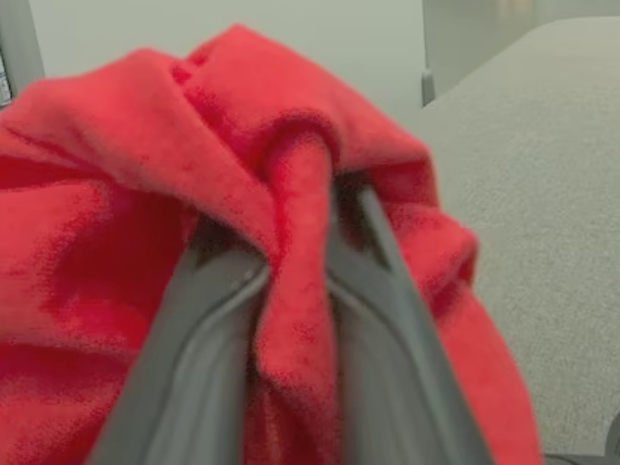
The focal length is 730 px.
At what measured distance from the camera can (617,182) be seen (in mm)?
693

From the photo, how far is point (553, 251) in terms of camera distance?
60.5 cm

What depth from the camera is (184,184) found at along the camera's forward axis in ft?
0.28

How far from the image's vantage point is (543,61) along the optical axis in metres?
1.06

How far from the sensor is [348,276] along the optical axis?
0.08m

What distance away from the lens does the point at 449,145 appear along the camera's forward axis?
0.82 meters

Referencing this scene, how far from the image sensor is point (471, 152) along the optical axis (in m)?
0.80

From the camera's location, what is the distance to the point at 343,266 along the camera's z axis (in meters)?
0.09

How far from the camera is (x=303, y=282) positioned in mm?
82
